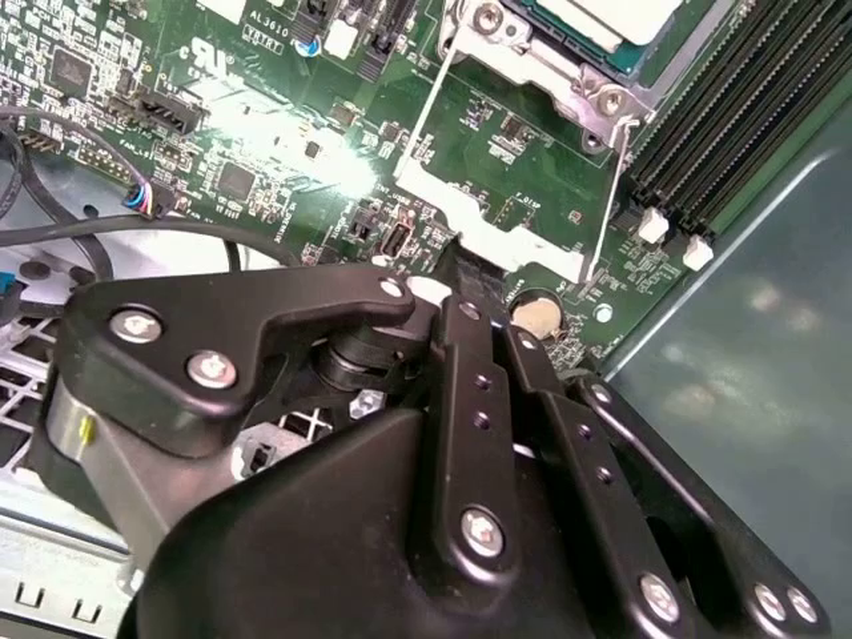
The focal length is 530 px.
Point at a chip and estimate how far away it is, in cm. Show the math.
Position in the image: (234, 180)
Edges: (228, 196), (242, 167)
Apparent size = √((242 − 228)² + (196 − 167)²) = 32 px
True size ≈ 1.2 cm
Depth = focal length × true size / apparent size = 530 × 1.2 / 32 = 19.9 cm
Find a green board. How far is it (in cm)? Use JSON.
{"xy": [276, 103], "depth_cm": 17.2}
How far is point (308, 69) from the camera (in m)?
0.167
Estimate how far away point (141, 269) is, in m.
0.220
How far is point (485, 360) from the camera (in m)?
0.103
